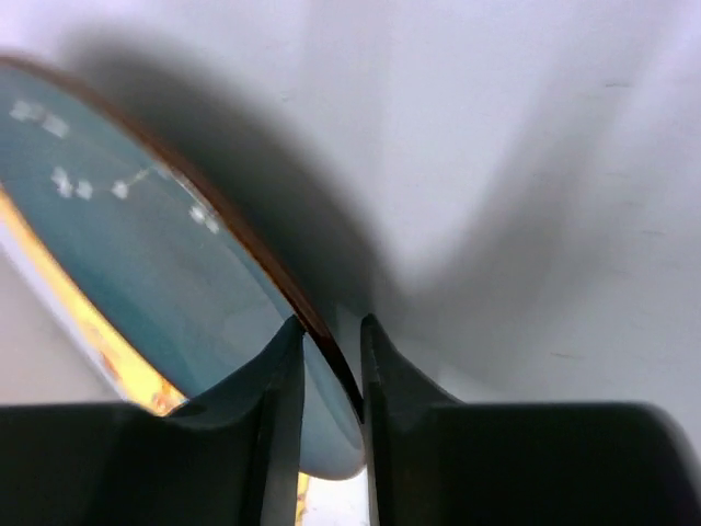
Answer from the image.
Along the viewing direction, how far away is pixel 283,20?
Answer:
3.8 inches.
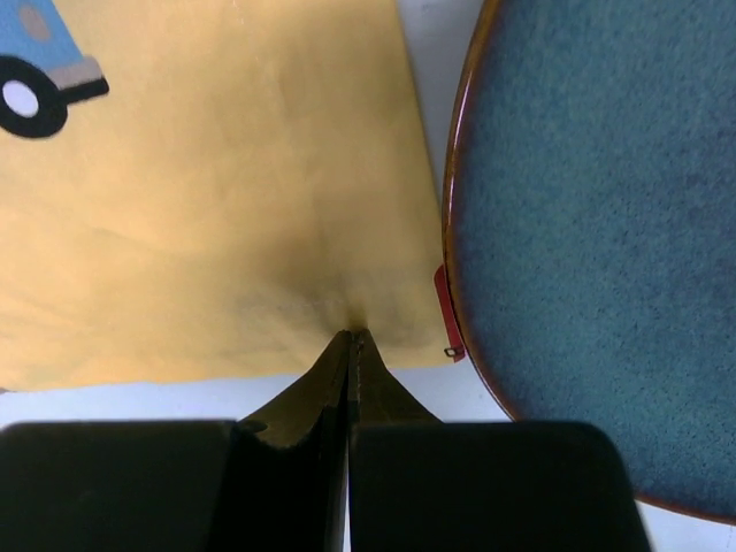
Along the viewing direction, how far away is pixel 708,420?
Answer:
5.1 inches.
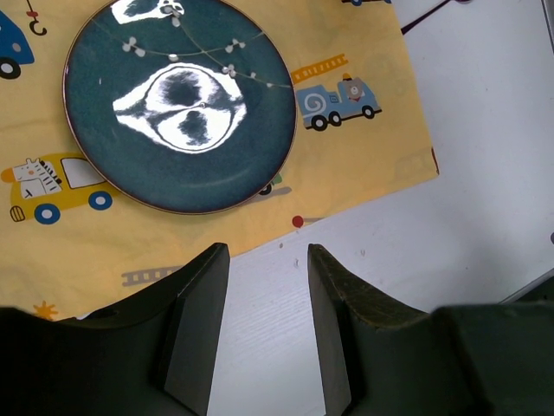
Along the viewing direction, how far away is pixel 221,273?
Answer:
5.3 inches.
